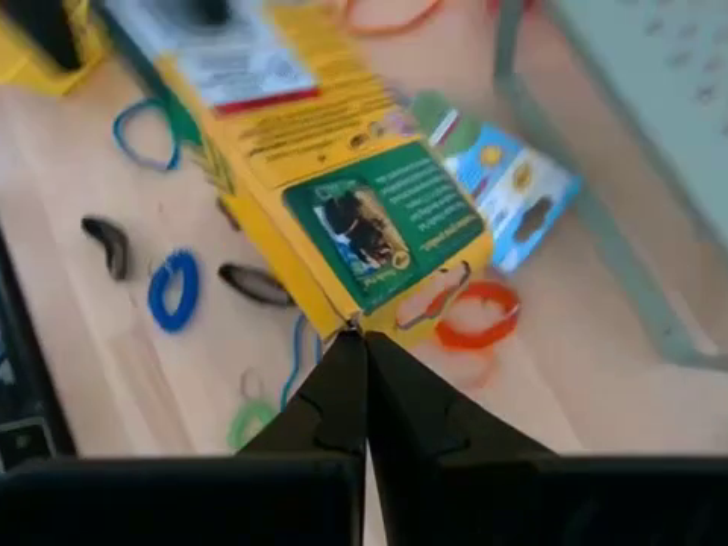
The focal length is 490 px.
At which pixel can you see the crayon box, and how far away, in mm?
[338, 197], 117 mm

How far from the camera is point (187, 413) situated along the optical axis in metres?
0.349

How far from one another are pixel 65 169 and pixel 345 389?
413 millimetres

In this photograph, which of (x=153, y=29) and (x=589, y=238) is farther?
(x=589, y=238)

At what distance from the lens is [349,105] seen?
0.438ft

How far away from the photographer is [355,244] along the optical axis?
0.114m

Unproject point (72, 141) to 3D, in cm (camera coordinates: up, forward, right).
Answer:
(11.1, 39.3, -24.6)

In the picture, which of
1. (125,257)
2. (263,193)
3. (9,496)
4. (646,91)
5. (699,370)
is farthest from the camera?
(125,257)

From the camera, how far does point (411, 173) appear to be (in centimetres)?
13.5

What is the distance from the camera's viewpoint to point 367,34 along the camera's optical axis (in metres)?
0.364

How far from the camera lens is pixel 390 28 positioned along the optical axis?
1.187 feet

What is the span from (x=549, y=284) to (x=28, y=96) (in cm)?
45.2

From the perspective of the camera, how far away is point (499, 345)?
1.058ft

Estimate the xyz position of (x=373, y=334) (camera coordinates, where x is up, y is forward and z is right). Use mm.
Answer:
(-13, 105, 2)

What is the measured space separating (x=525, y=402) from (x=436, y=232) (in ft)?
0.726

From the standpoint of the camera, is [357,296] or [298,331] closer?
[357,296]

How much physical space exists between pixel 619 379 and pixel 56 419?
39.6 centimetres

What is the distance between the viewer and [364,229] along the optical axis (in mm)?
118
